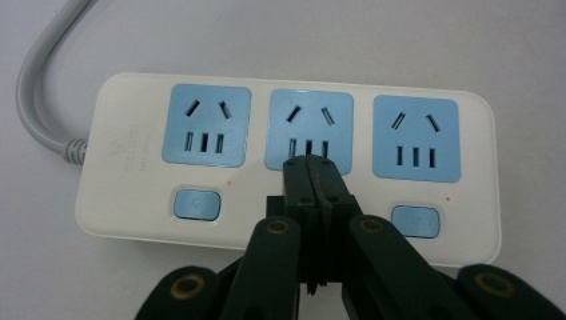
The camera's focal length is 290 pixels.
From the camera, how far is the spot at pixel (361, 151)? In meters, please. 0.115 m
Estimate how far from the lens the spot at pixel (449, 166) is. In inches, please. 4.4 in
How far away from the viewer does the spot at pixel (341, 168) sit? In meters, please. 0.114 m
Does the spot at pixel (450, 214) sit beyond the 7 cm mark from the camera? yep
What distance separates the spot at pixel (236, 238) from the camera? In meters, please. 0.111 m
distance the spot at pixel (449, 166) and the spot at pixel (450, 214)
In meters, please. 0.018 m
